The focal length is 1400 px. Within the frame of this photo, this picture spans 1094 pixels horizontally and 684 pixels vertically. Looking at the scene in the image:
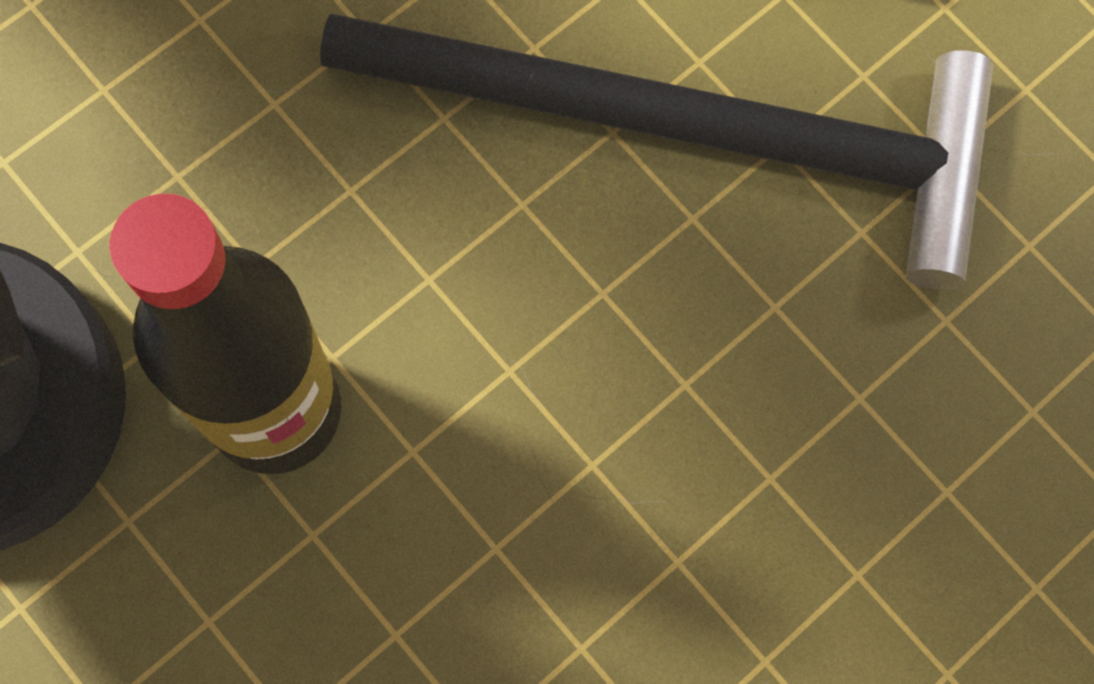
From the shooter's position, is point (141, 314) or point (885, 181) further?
point (885, 181)

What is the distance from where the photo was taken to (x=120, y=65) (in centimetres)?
66.4

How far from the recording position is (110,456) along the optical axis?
61.3cm

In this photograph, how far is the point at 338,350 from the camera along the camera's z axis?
0.64 meters

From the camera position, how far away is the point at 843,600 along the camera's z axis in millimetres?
618

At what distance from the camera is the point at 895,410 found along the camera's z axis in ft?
2.10

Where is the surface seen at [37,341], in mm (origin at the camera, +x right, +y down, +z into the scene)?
(-215, 0, 593)

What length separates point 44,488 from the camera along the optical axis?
22.76 inches

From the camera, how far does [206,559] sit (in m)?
0.61

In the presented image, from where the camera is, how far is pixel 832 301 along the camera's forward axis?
652mm

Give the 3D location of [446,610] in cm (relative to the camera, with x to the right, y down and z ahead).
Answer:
(-4.3, 11.6, 60.8)

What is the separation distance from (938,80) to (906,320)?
4.54 inches

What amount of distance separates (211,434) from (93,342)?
9.0 centimetres

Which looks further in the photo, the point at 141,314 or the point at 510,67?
the point at 510,67

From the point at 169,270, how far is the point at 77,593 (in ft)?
0.84

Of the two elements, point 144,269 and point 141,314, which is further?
point 141,314

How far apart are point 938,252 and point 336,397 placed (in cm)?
27.6
